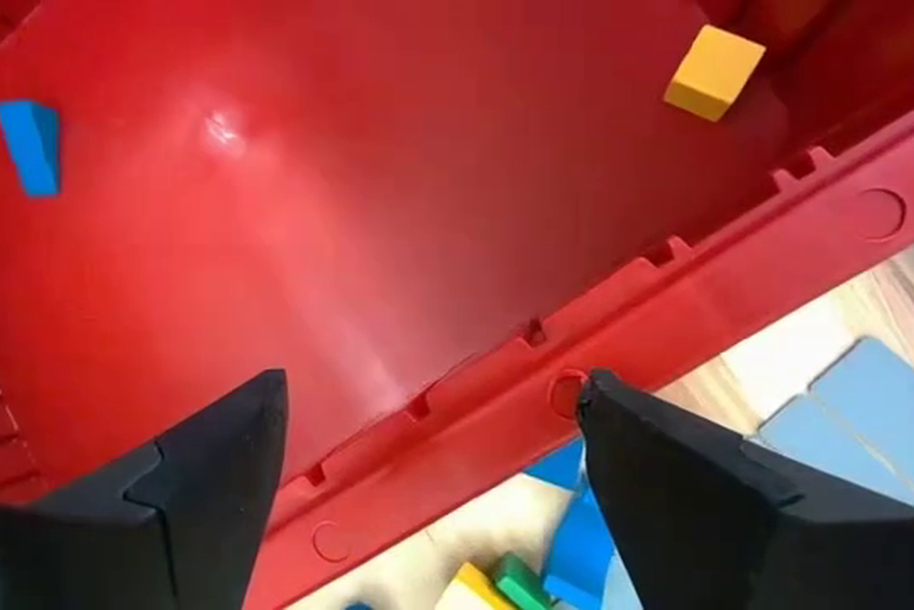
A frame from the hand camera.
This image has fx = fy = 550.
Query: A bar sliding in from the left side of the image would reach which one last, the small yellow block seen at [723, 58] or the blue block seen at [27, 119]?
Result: the small yellow block
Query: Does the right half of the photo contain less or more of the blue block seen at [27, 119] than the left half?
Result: less
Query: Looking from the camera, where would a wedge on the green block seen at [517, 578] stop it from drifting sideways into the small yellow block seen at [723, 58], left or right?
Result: right
